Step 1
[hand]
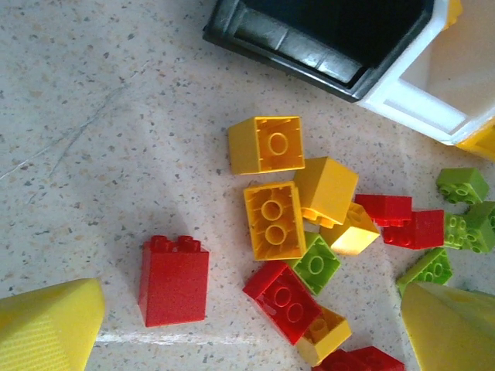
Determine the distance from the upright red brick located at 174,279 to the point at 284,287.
about 77 mm
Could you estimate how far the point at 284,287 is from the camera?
about 198 mm
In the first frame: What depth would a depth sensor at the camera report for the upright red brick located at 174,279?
about 158 mm
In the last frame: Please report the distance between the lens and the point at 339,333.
about 208 mm
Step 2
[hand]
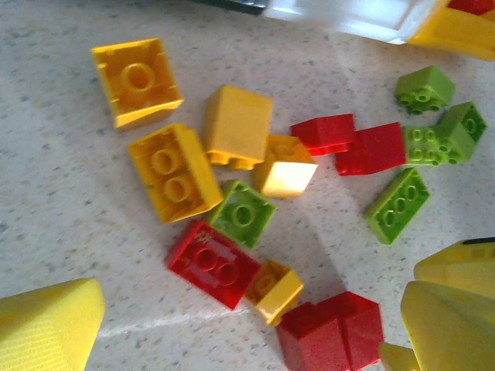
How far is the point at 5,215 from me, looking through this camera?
about 151 mm
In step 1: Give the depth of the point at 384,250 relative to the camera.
about 272 mm
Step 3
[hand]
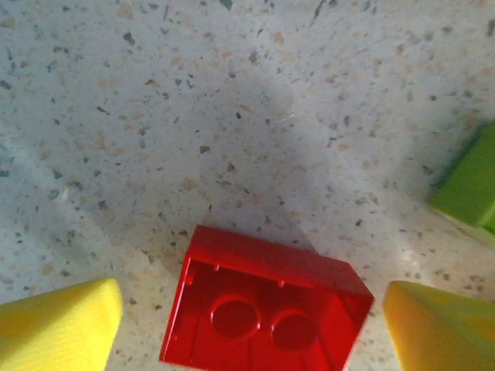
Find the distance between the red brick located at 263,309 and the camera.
about 80 mm
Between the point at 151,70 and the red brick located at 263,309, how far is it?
about 71 mm
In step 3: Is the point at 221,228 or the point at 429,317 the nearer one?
the point at 429,317
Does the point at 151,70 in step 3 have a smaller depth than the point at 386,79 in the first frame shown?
yes
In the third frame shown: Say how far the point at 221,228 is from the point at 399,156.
about 58 mm
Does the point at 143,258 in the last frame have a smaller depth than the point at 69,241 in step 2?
yes
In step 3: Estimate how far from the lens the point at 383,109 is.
about 86 mm
